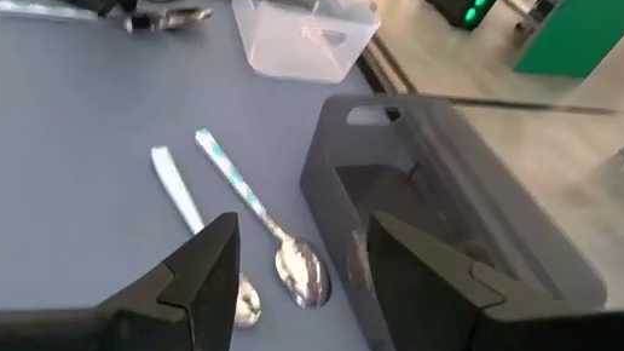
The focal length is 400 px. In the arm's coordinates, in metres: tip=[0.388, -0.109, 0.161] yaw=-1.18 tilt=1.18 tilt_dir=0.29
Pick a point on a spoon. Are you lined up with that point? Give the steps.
Spoon: pixel (304, 274)
Going straight down, the gripper lands: below the picture
Error right in the picture ≈ 0.064 m
Error up in the picture ≈ 0.092 m
Picture right, in the arm's axes = (cos(yaw), sin(yaw)) = (cos(-1.18), sin(-1.18)) = (0.381, -0.925)
Picture up, in the arm's axes = (-sin(yaw), cos(yaw)) = (0.925, 0.381)
Move = error right × picture right + error up × picture up = 0.064 × (0.381, -0.925) + 0.092 × (0.925, 0.381) = (0.109, -0.024) m
Target = tip + move = (0.388, -0.109) + (0.109, -0.024) = (0.497, -0.133) m
Length of the move = √(0.109² + (-0.024)²) = 0.112 m
Lined up (within 0.02 m)? 0.112 ≥ 0.02, so no
